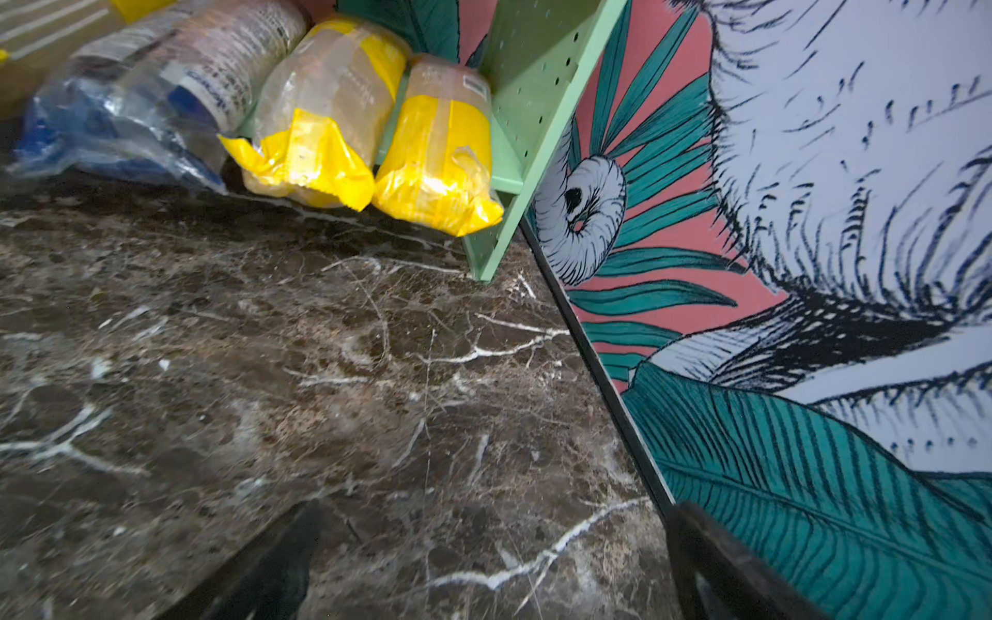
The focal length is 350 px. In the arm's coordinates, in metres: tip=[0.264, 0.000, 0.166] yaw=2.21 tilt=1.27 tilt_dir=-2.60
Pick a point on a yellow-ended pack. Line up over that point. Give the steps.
Yellow-ended pack: pixel (435, 171)
Where the gripper would land: (402, 611)
Offset right in the picture ≈ -0.035 m, ignoring height (the point only appears right of the landing spot because of the viewpoint)
Offset up in the picture ≈ 0.169 m
Picture right, in the arm's axes = (cos(yaw), sin(yaw)) = (cos(2.21), sin(2.21)) = (-0.597, 0.803)
Picture up, in the arm's axes = (-sin(yaw), cos(yaw)) = (-0.803, -0.597)
Move = offset right × picture right + offset up × picture up = -0.035 × (-0.597, 0.803) + 0.169 × (-0.803, -0.597) = (-0.115, -0.129) m
Target = tip + move = (0.264, 0.000) + (-0.115, -0.129) = (0.149, -0.129) m
Length of the move = √((-0.115)² + (-0.129)²) = 0.173 m
Lined up before the move (within 0.02 m)? 0.173 ≥ 0.02, so no
